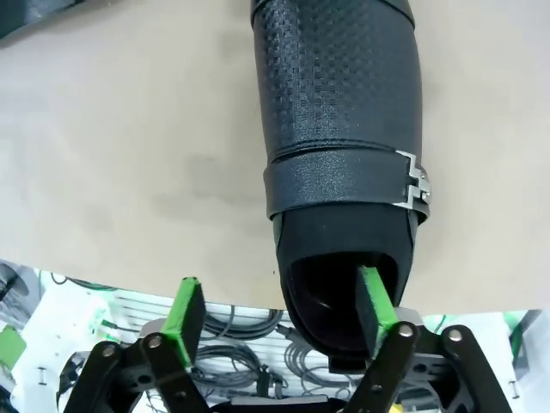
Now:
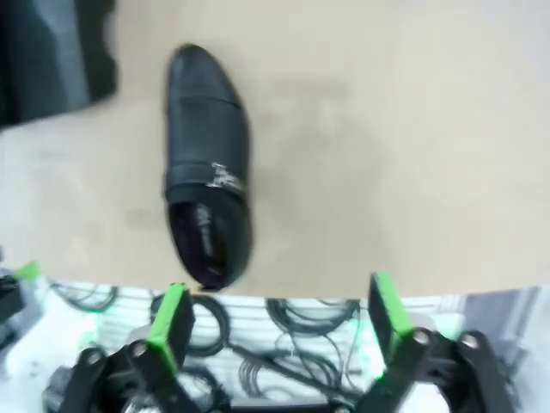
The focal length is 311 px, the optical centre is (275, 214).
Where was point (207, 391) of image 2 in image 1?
[244, 368]
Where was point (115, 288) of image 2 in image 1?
hidden
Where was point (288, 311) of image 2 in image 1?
hidden
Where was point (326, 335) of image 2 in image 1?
hidden
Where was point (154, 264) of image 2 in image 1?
[203, 271]
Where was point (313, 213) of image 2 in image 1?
[477, 216]
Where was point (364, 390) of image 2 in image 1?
hidden
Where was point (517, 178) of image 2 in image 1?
out of view
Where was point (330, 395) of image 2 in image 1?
hidden
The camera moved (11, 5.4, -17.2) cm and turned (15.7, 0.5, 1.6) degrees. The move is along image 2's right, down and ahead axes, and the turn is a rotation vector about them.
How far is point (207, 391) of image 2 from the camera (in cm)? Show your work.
In image 1: (244, 368)
Lens distortion: too large to triangulate
Depth: about 68.6 cm
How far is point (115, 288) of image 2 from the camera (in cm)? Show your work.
In image 1: hidden, so can't triangulate
Depth: about 62.0 cm
